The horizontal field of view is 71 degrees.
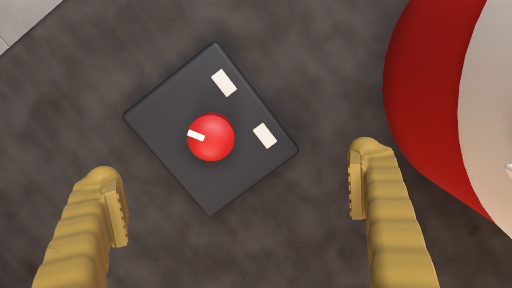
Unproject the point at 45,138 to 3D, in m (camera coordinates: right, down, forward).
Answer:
(-0.230, -0.006, 0.392)

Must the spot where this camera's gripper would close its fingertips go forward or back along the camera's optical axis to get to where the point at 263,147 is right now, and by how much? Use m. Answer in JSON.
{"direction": "forward", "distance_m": 0.155}

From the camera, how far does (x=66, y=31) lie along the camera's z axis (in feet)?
1.203

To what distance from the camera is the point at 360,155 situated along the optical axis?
0.205m

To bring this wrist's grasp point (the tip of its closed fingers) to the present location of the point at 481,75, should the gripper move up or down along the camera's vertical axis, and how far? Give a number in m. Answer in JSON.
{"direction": "up", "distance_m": 0.067}

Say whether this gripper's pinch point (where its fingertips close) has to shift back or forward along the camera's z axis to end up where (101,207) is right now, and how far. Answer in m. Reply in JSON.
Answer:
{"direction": "back", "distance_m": 0.051}

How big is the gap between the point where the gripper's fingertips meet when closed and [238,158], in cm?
15.7

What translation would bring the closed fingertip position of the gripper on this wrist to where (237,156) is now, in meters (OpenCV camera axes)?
(-0.008, -0.010, 0.156)

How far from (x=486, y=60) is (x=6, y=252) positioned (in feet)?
1.684

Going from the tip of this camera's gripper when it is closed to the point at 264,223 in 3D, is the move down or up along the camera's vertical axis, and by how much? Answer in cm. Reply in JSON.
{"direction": "down", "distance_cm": 7.1}

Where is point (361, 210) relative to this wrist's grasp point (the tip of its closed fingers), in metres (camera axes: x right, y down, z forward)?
(0.070, 0.012, -0.037)

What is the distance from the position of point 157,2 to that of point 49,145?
0.641ft

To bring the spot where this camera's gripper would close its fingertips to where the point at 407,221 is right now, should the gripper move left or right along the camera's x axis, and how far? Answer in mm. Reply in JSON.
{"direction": "right", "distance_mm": 67}

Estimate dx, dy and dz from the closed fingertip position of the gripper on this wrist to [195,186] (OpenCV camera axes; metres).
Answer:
(-0.055, 0.023, 0.163)

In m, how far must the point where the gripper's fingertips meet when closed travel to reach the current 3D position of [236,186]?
0.166

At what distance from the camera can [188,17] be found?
1.206ft

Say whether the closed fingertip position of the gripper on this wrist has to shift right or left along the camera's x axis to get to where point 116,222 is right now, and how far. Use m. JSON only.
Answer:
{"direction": "left", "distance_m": 0.063}

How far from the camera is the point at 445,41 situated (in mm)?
274

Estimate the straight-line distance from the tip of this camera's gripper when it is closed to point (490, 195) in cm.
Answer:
17.2

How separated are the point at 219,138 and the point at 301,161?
106 millimetres
